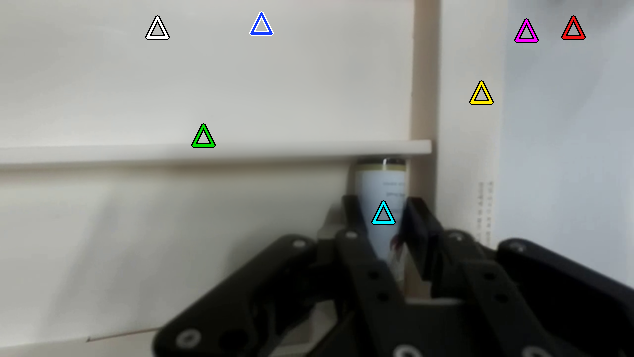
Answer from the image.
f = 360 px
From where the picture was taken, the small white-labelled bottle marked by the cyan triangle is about 0.157 m away.
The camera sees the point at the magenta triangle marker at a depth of 0.206 m.
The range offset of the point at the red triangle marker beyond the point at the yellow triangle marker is 0.032 m.
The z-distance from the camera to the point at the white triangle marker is 0.162 m.
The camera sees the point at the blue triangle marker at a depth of 0.172 m.
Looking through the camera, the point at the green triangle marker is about 0.170 m away.
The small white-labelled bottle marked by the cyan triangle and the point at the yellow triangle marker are 0.081 m apart.
